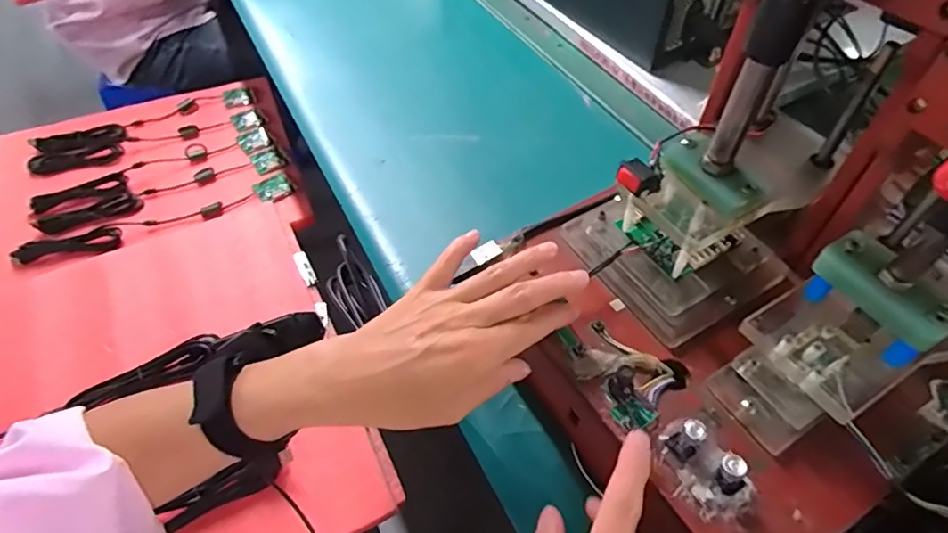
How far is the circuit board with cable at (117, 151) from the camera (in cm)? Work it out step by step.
Opposite edges: (26, 169), (222, 151)
True size ≈ 35.7 cm
Apparent size = √((222 − 26)² + (169 − 151)²) = 197 px
Focal length ≈ 540 px
Depth = focal length × true size / apparent size = 540 × 35.7 / 197 = 97.9 cm
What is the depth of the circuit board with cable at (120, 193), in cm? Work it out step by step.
Opposite edges: (31, 222), (274, 148)
True size ≈ 42.2 cm
Apparent size = √((274 − 31)² + (222 − 148)²) = 254 px
Depth = focal length × true size / apparent size = 540 × 42.2 / 254 = 89.7 cm
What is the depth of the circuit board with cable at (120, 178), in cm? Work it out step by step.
Opposite edges: (32, 214), (270, 135)
True size ≈ 43.4 cm
Apparent size = √((270 − 32)² + (214 − 135)²) = 251 px
Depth = focal length × true size / apparent size = 540 × 43.4 / 251 = 93.4 cm
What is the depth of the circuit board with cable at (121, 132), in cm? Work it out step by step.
Opposite edges: (38, 152), (252, 96)
True size ≈ 41.7 cm
Apparent size = √((252 − 38)² + (152 − 96)²) = 221 px
Depth = focal length × true size / apparent size = 540 × 41.7 / 221 = 101.9 cm
